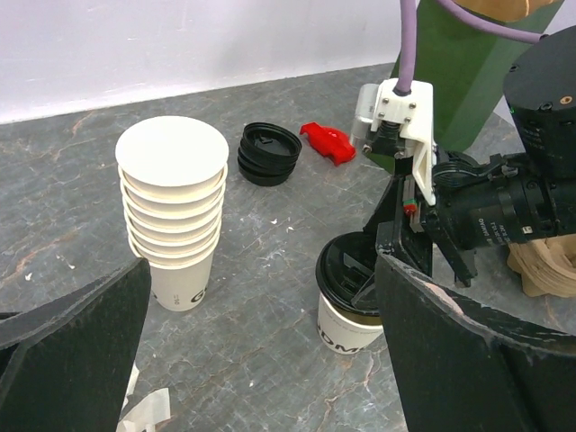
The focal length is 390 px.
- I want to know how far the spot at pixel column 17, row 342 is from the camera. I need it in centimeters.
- Roughly 7.0 cm from the viewpoint.
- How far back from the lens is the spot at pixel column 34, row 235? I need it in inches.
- It's 18.8 in away.
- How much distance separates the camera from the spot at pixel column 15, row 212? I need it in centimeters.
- Close to 49.6 cm.
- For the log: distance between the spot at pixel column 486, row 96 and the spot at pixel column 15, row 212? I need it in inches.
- They're about 27.3 in apart.
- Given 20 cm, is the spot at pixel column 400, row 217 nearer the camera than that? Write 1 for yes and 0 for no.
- 0
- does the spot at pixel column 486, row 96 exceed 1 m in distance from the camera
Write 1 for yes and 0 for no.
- 0
